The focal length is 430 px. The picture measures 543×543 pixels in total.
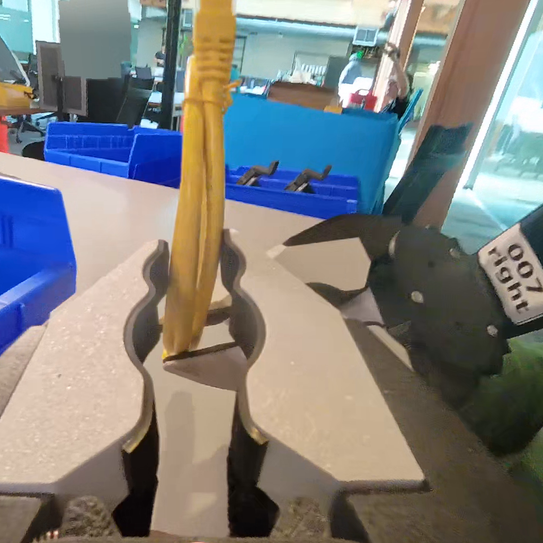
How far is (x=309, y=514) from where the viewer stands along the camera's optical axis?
0.060 metres

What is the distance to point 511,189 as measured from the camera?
198.39 inches

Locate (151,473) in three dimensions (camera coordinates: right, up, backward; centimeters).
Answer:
(-6.3, -10.3, -20.4)

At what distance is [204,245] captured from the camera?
0.419 ft

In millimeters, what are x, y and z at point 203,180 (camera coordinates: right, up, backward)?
(-22, 26, -124)

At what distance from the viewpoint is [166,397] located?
26.1 centimetres

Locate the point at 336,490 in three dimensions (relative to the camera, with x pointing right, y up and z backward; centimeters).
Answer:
(0.8, -3.3, -6.5)

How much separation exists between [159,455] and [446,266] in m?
0.168

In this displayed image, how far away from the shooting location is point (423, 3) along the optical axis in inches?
211.93

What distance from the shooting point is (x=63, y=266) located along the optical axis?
28.2cm

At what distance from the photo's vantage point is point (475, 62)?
1.577 metres

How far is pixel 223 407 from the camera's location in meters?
0.265

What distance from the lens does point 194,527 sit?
0.189 metres
